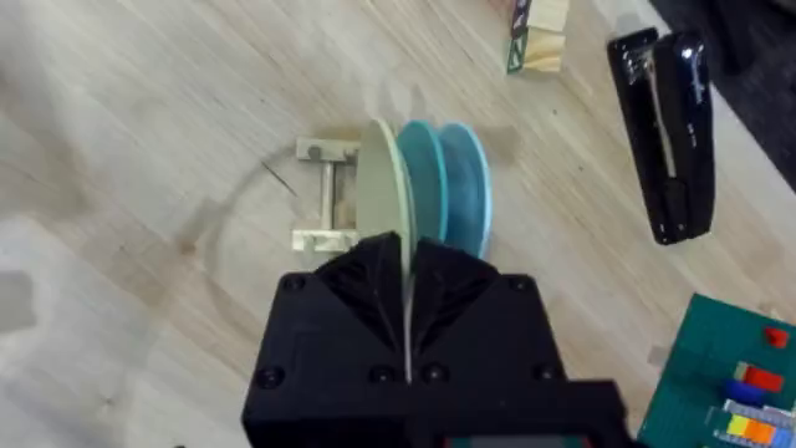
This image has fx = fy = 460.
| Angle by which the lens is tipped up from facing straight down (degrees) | 13 |
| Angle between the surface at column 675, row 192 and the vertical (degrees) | 8 |
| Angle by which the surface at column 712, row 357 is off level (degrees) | 3 |
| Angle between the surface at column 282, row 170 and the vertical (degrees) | 90 |
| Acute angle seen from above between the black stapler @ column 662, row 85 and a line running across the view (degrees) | 73 |
